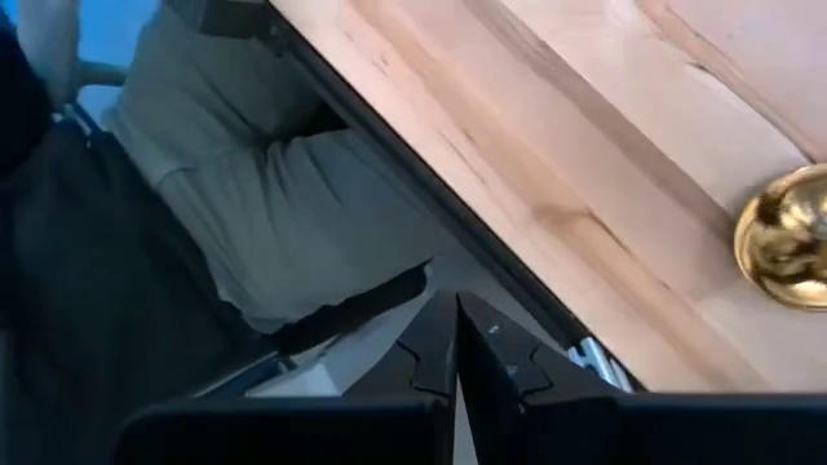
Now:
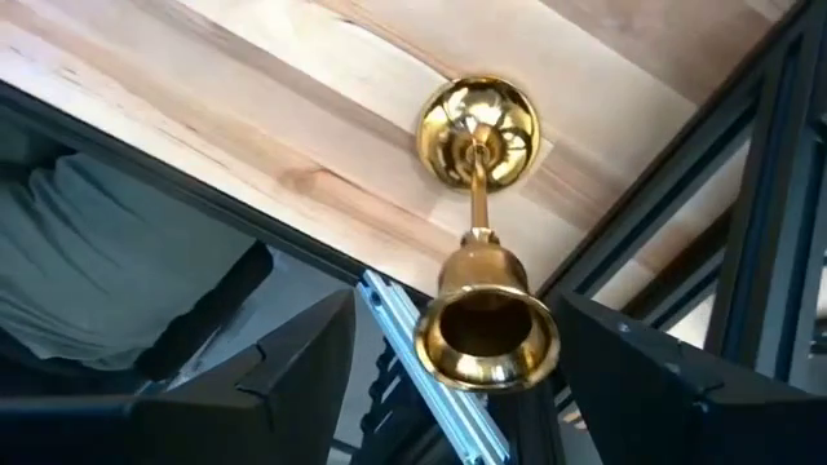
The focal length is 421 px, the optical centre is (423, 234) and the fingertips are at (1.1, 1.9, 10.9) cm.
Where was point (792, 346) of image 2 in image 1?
out of view
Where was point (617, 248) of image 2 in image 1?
out of view
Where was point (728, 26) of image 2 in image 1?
out of view
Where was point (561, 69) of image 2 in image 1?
out of view
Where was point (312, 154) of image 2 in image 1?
[587, 198]
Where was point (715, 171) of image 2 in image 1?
out of view
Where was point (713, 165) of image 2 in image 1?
out of view
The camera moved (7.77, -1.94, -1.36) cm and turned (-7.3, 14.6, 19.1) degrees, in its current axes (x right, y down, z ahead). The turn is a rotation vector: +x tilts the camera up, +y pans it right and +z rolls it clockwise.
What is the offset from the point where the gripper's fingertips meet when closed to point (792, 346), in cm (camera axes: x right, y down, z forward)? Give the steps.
In image 1: out of view, so can't triangulate
Depth by eye ~ 12.6 cm
Right of the camera ~ 11.2 cm
Down from the camera ~ 3.4 cm
Offset = (right, down, depth) - fingertips = (11.2, 3.4, 12.6) - (1.1, 1.9, 10.9) = (10.1, 1.5, 1.7) cm
Is that point where the fingertips would close? no
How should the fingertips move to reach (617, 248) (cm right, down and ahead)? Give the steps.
In image 1: out of view, so can't triangulate
Depth by eye ~ 21.8 cm
Right of the camera = (x - centre x) * depth / focal length = (617 - 423) * 21.8 / 421 = 10.0 cm
Down from the camera = (y - centre y) * depth / focal length = (248 - 234) * 21.8 / 421 = 0.7 cm
Offset = (right, down, depth) - fingertips = (10.0, 0.7, 21.8) - (1.1, 1.9, 10.9) = (8.9, -1.2, 10.9) cm
Is that point where the fingertips would close? no
